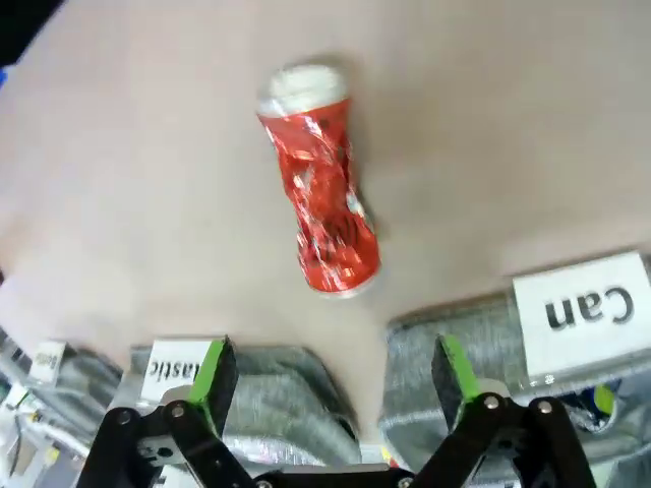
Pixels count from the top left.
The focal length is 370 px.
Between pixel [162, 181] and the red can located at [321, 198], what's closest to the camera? The red can located at [321, 198].
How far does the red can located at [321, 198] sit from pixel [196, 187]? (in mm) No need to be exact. 115mm.
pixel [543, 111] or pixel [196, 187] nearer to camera Pixel [543, 111].
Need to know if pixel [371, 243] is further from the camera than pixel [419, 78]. Yes.
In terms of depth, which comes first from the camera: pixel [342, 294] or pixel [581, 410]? Pixel [342, 294].
